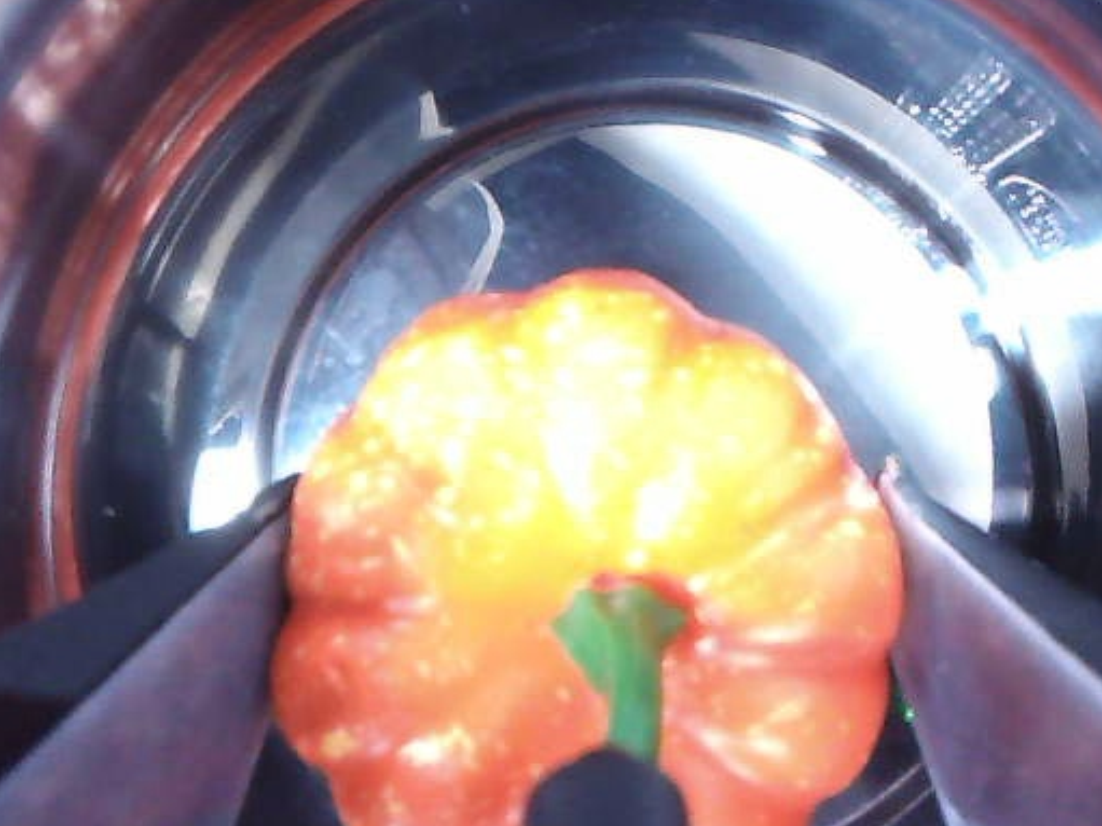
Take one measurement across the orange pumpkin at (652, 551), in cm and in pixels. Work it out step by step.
Real size ≈ 7.0 cm
Opposite edges: (290, 551), (898, 551)
Size in the image = 898 - 290 = 608 px
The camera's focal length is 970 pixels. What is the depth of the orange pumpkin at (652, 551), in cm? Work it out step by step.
Depth = focal length * real size / size in the image = 970 * 7.0 / 608 = 11.2 cm
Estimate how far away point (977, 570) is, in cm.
10.8
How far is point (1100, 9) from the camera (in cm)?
13.5
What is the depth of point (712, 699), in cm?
11.0
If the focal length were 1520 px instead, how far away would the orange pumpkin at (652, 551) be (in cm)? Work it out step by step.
Depth = focal length * real size / size in the image = 1520 * 7.0 / 608 = 17.5 cm
